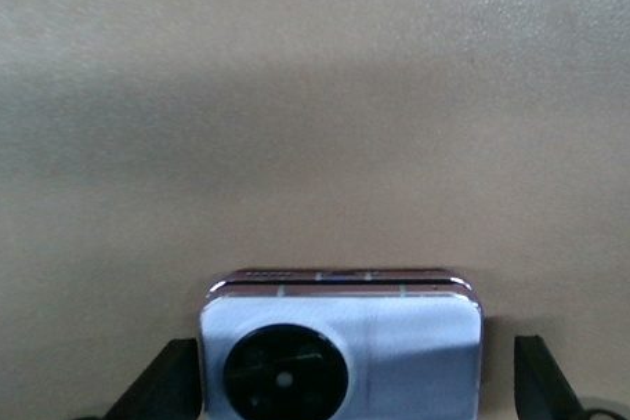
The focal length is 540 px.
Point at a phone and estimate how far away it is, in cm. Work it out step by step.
Location: (343, 377)
Opposite edges: (203, 375), (478, 375)
Size in the image = 478 − 203 = 275 px
True size ≈ 7.1 cm
Distance = focal length × true size ÷ size in the image = 540 × 7.1 ÷ 275 = 13.9 cm
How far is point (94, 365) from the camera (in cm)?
15.2
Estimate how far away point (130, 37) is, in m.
0.137
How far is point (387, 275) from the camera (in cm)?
14.7
